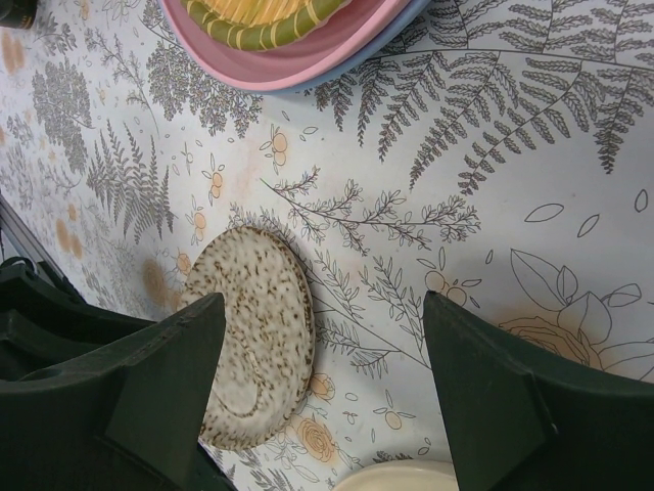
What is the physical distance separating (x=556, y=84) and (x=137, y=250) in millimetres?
323

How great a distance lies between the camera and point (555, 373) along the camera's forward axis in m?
0.07

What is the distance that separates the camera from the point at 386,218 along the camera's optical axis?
0.570ft

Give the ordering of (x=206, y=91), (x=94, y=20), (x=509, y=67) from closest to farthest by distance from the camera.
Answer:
(x=509, y=67)
(x=206, y=91)
(x=94, y=20)

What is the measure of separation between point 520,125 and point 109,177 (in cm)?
33.4

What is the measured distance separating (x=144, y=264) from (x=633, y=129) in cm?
33.3

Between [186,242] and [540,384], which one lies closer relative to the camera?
[540,384]

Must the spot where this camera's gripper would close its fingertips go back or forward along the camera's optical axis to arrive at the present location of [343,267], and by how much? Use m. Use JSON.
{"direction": "forward", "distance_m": 0.046}

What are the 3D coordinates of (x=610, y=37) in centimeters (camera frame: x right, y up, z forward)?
(8.1, 6.1, 11.3)

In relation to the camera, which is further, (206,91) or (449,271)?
(206,91)

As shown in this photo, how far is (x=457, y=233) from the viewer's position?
155mm

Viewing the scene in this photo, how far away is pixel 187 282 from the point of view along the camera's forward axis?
0.902ft

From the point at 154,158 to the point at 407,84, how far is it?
0.678ft

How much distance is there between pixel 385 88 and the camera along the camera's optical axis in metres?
0.16

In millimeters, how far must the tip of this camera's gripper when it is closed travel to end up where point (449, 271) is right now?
52

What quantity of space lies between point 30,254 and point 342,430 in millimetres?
577

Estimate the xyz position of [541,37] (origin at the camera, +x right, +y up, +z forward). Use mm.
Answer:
(67, 66, 124)

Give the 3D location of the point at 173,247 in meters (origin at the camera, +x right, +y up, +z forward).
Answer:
(-0.115, 0.002, 0.299)

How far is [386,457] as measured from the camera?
20.3cm

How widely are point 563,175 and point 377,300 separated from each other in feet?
0.30

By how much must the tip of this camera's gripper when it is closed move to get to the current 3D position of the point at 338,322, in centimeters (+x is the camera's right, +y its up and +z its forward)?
(0.7, -1.8, 5.6)

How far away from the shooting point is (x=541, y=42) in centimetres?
12.4

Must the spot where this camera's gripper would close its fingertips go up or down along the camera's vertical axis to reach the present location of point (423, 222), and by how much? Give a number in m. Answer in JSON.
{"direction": "up", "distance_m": 0.030}

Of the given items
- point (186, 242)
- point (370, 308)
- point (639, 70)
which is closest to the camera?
point (639, 70)

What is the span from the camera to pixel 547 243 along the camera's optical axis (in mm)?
135

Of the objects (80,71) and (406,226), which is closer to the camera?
(406,226)

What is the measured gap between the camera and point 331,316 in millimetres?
208
